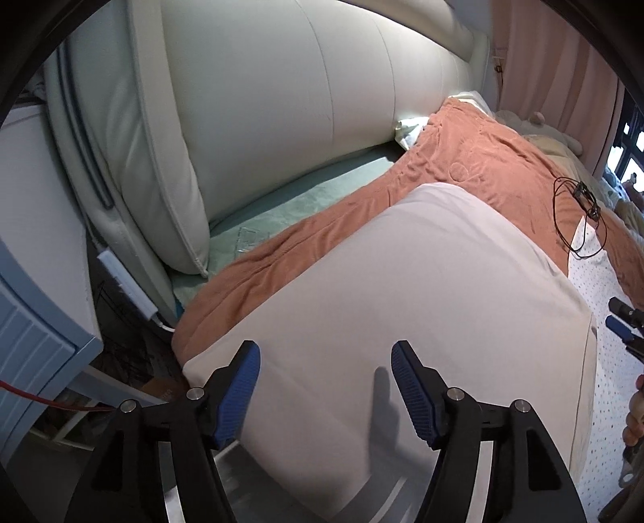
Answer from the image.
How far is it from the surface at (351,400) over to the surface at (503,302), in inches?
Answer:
6.3 in
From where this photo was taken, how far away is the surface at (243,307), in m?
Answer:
0.266 m
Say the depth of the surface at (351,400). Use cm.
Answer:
13.1 cm
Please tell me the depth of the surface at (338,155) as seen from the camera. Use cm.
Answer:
45.4 cm
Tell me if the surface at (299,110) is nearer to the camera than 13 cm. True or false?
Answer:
False
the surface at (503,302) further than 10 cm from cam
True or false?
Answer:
True
